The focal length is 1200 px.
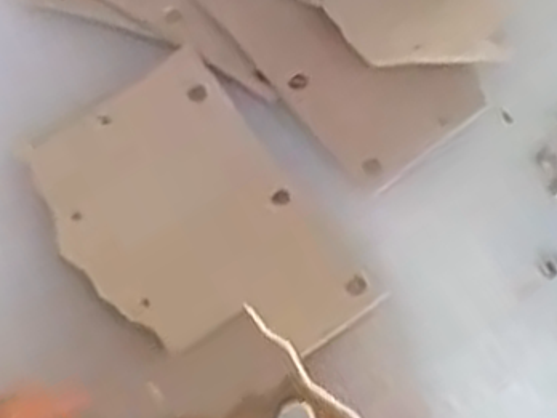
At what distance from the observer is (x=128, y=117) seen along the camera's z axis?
1.019 feet

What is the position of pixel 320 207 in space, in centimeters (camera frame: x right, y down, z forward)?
(1.1, 0.0, 30.4)

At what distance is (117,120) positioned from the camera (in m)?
0.310

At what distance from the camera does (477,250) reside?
30.0 centimetres

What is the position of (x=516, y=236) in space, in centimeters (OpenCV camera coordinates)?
(6.0, 0.7, 30.2)

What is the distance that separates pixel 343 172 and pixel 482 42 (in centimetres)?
5.1

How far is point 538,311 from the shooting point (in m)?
0.294

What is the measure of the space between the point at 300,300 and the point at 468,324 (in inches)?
1.62

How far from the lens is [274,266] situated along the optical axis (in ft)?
0.964

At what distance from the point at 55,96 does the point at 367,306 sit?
98 millimetres

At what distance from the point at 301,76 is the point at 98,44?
0.055 m

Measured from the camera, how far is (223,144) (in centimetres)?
30.8

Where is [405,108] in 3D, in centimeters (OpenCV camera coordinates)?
(3.4, -2.7, 31.5)

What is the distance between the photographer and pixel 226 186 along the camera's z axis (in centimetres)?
30.4

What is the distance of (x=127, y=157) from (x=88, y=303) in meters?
0.038

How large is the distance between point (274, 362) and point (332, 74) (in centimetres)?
11.8

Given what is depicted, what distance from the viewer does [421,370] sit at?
28.6cm

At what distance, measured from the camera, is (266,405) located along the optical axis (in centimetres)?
21.8
